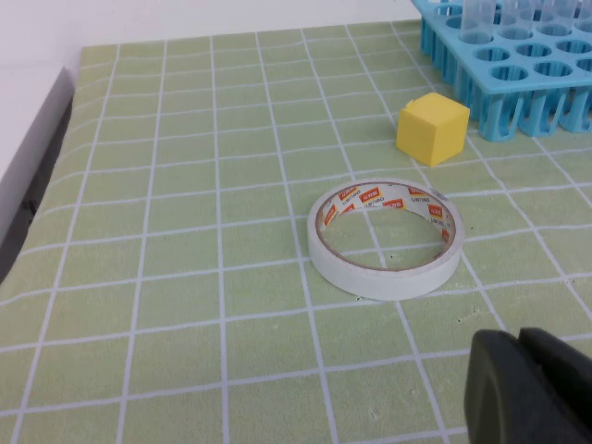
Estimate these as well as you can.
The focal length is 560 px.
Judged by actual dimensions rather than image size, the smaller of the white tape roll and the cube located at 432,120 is the cube.
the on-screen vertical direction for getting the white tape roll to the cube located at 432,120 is up
